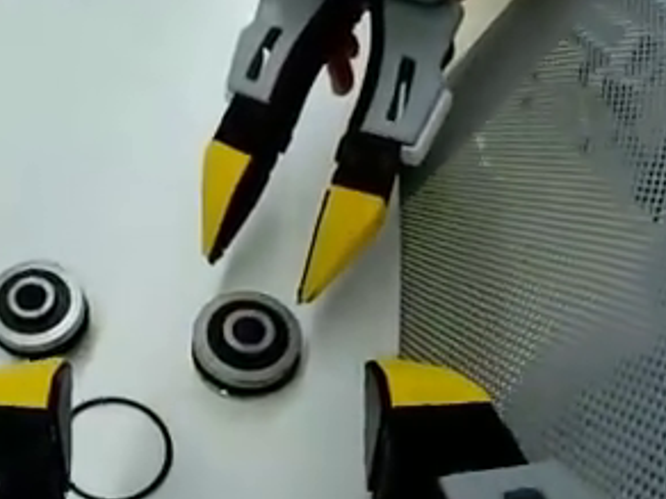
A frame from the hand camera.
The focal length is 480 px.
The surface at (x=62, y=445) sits 85 mm from the camera.
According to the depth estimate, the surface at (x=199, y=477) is 160 mm from the camera.
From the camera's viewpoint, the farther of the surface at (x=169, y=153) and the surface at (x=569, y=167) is the surface at (x=169, y=153).
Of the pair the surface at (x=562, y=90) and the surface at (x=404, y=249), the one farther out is the surface at (x=404, y=249).
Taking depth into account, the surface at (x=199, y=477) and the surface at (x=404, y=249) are 184 mm apart.
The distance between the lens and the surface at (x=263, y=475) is 167 mm.
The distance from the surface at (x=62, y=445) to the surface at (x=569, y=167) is 232 mm.
